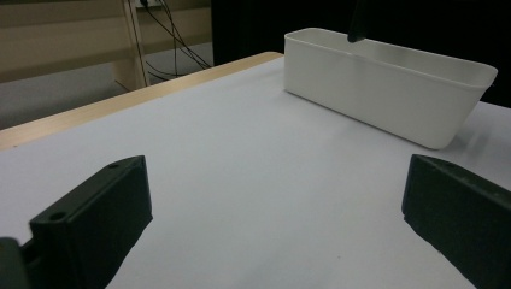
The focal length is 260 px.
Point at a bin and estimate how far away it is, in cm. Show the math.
Position in the image: (386, 90)
Endpoints: (285, 68), (472, 109)
Span in pixels = sqrt((472 - 285)**2 + (109 - 68)**2) = 191 px
Actual span ~ 25.5 cm
Depth = focal length * actual span / span in pixels = 260 * 25.5 / 191 = 34.7 cm
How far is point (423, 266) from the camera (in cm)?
20.9
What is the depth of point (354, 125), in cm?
38.5
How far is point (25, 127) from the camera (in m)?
0.379
